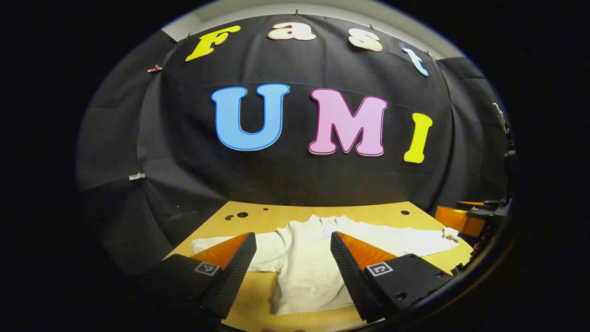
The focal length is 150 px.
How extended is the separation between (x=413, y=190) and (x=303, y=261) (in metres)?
0.757

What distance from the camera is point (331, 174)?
65.3 cm

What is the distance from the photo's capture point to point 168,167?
56.9 centimetres

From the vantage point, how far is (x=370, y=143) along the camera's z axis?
573mm

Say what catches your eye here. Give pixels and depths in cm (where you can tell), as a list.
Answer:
- table (258,299)
- white garment (309,263): 34.5 cm

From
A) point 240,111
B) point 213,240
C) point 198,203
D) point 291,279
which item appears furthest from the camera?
point 198,203

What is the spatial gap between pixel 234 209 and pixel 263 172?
0.270 meters

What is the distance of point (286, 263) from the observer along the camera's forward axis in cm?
34.4

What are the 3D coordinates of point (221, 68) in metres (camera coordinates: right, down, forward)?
(-0.339, -0.528, 0.462)

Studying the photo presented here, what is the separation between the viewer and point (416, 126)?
0.524 m

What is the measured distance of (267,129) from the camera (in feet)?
1.857

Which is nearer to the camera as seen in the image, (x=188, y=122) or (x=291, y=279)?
(x=291, y=279)

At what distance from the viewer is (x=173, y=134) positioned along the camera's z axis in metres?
0.557

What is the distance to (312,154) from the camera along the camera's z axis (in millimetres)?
614

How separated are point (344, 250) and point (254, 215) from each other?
60.4cm

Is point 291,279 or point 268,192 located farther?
point 268,192

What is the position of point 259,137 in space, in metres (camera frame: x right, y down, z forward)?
(-0.144, -0.151, 0.577)

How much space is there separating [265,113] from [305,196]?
1.553 feet
